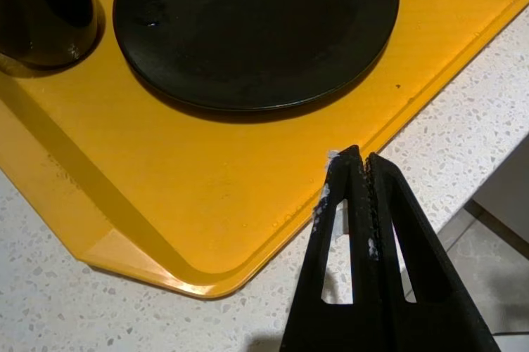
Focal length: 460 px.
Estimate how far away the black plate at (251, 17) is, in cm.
32.1
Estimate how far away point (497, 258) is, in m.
1.14
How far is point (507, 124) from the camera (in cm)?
30.3
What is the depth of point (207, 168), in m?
0.29
